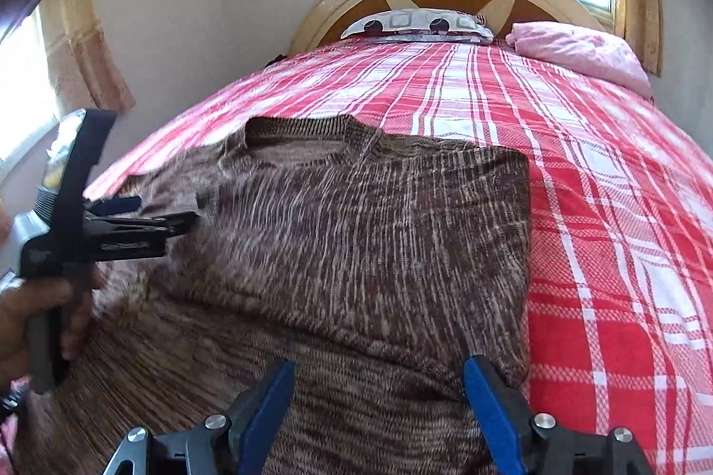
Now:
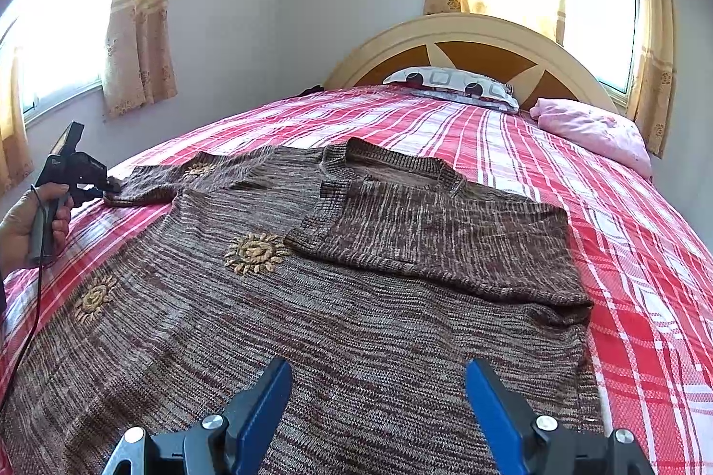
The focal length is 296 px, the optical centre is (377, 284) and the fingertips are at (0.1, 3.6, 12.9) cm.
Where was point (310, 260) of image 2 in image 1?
[168, 303]
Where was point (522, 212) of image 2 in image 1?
[454, 168]
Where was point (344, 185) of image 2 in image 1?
[217, 189]
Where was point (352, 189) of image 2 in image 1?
[223, 193]
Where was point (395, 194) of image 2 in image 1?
[271, 183]
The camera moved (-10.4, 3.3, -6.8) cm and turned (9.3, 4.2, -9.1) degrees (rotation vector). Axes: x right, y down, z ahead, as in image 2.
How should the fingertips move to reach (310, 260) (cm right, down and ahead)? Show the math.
Same point in image 1: (168, 303)
Lens distortion: too large to triangulate
Depth by eye ~ 22.0 cm
Right of the camera = (x - centre x) * depth / focal length = (310 - 377) * 22.0 / 296 = -5.0 cm
Down from the camera = (y - centre y) * depth / focal length = (260 - 284) * 22.0 / 296 = -1.8 cm
From the fingertips = (right, down, depth) - fingertips = (-5.0, -1.8, 22.0) - (0.1, 3.6, 12.9) = (-5.1, -5.4, 9.1) cm
Would closing now pinch that exact spot? no
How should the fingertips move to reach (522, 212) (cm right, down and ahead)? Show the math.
Same point in image 1: (454, 168)
Lens distortion: too large to triangulate
Depth by eye ~ 28.5 cm
Right of the camera ~ 15.6 cm
Down from the camera ~ -7.8 cm
From the fingertips = (right, down, depth) - fingertips = (15.6, -7.8, 28.5) - (0.1, 3.6, 12.9) = (15.5, -11.4, 15.6) cm
Would closing now pinch that exact spot? no
